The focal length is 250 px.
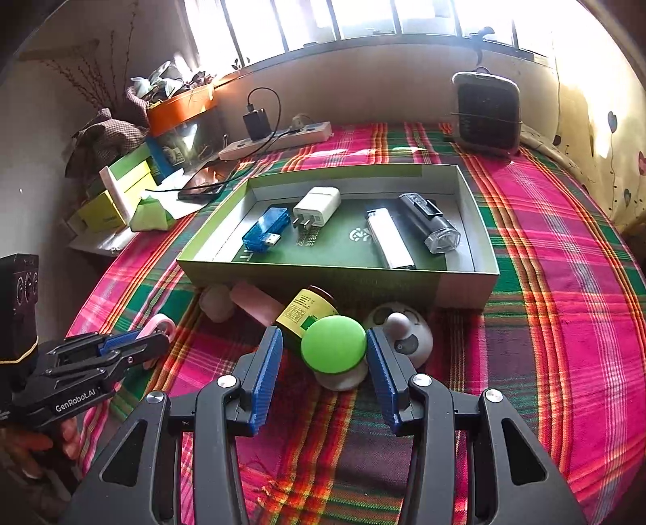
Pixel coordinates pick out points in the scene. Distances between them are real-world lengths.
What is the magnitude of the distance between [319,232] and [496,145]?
12.56 inches

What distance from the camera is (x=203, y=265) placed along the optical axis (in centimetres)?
18.2

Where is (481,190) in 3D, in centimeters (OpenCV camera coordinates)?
(18.5, -9.3, 23.3)

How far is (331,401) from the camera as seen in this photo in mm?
126

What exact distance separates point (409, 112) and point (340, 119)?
0.17m

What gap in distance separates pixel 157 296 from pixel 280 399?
0.18m

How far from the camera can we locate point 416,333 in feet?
0.40

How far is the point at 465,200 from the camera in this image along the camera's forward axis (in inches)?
7.32

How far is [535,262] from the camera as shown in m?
0.15

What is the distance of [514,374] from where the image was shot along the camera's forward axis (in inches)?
4.12

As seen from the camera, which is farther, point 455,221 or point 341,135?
point 341,135

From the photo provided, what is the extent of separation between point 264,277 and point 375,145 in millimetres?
328

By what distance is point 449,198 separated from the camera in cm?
22.6

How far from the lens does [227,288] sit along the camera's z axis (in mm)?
185

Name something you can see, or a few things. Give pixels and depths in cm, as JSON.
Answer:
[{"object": "white lighter", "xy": [390, 240], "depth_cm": 18.7}, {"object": "power strip", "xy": [281, 143], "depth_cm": 45.8}, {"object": "white charger", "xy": [317, 206], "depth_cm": 22.6}, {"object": "black torch", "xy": [430, 222], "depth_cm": 17.7}, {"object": "brown bottle", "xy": [307, 313], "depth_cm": 13.6}, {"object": "black heater", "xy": [487, 113], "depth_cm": 25.2}]

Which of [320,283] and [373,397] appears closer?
[373,397]

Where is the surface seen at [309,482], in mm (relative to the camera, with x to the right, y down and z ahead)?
(-6, 110, 94)

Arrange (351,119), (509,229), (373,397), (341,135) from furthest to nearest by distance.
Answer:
1. (351,119)
2. (341,135)
3. (509,229)
4. (373,397)
